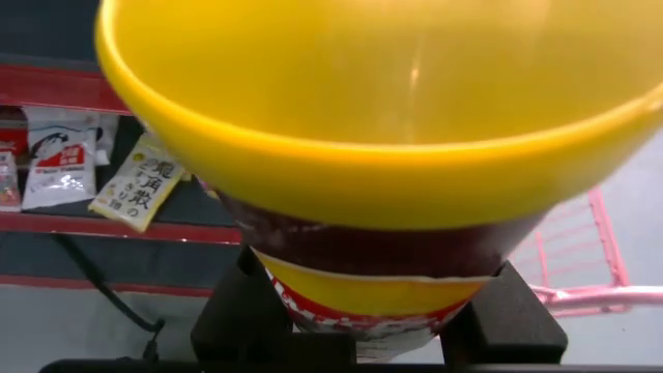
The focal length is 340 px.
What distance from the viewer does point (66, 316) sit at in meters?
1.012

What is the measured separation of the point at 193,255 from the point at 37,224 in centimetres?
41.7

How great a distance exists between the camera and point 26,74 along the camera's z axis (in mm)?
319

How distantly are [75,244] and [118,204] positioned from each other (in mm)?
529

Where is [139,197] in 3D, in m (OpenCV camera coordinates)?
(-0.380, 0.014, 0.682)

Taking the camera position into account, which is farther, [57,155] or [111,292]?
[111,292]

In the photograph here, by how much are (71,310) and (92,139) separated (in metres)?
0.615

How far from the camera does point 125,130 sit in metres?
0.767

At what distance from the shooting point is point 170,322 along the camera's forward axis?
102.3 centimetres

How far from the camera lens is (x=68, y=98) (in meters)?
0.335

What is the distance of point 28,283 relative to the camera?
1016 mm

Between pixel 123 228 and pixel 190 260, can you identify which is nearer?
pixel 123 228

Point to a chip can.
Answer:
(383, 155)

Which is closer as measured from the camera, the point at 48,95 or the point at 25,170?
the point at 48,95

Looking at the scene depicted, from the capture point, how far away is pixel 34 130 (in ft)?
2.315

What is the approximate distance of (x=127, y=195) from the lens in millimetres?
683

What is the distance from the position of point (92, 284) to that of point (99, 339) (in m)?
0.159

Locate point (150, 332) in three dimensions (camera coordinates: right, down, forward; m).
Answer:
(-0.527, 0.414, 1.009)
